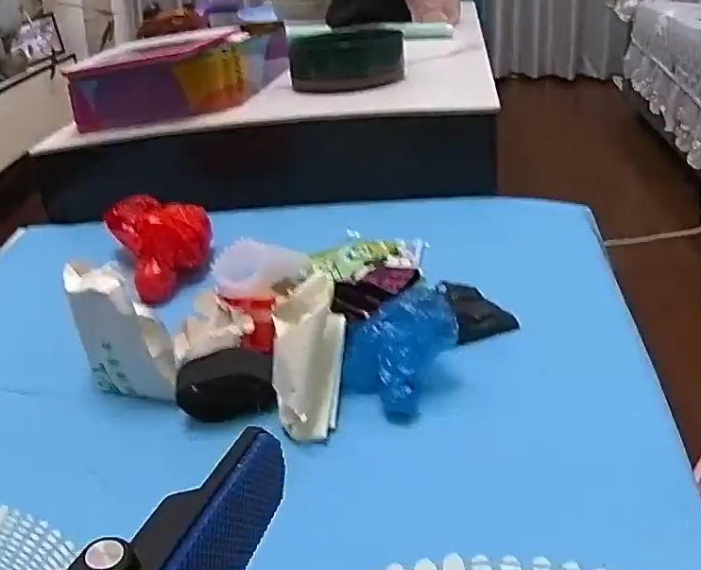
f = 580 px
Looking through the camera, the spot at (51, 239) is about 654 mm away.
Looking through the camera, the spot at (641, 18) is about 1466 mm away.
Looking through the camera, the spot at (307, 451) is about 341 mm away.
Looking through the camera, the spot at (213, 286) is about 518 mm away.
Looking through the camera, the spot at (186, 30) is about 722 mm away.
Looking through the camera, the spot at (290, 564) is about 273 mm away.
